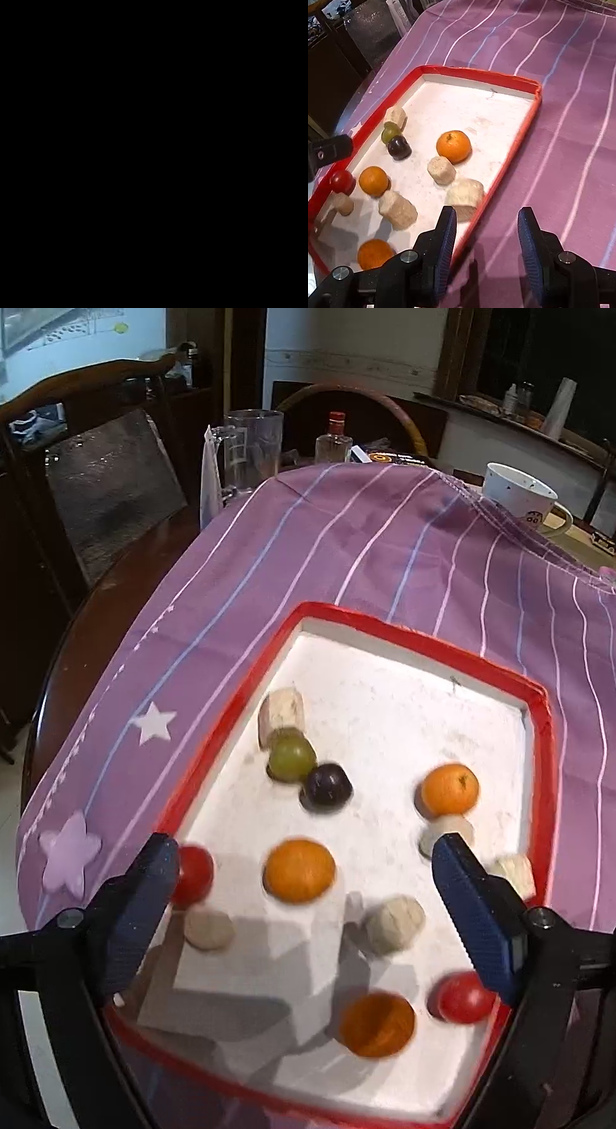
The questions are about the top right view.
Q: What distance is point (494, 186) from the camera at (mm)? A rough figure will do. Format: JSON
A: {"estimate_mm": 183}
Q: Distance of point (373, 31) from the lens (mm)? A rough figure will do. Format: JSON
A: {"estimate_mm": 642}
Q: Distance of point (332, 225) from the lens (mm)? A rough figure will do. Format: JSON
A: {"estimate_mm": 252}
